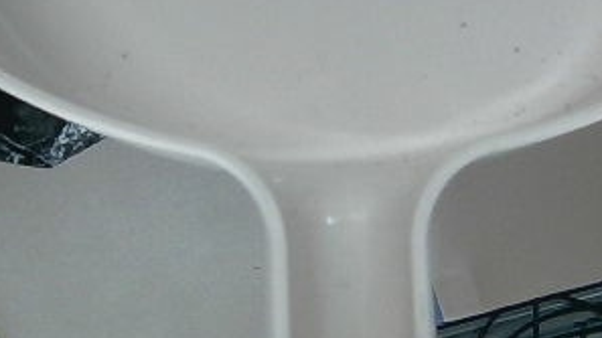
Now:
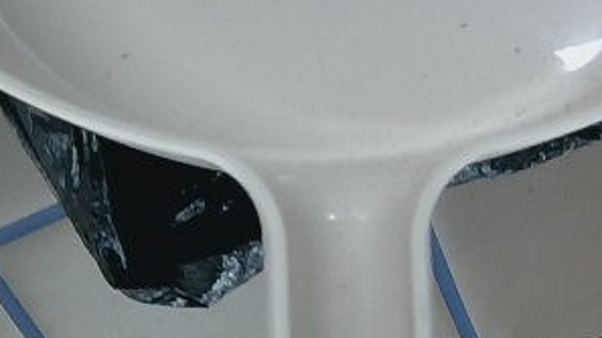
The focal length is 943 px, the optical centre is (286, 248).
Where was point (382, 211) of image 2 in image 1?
moved
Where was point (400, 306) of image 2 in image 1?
moved
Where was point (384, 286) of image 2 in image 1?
moved
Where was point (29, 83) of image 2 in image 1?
moved
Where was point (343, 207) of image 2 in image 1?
moved
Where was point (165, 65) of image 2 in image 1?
moved
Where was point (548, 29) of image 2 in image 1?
moved
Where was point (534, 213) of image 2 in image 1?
hidden
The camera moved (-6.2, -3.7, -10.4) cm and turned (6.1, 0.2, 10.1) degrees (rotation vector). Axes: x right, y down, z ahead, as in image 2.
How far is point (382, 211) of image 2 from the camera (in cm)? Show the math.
Same point in image 1: it moved, so can't triangulate
Depth by eye: about 17.7 cm
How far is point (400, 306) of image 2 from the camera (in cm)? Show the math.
Same point in image 1: it moved, so can't triangulate
Depth by eye: about 17.0 cm
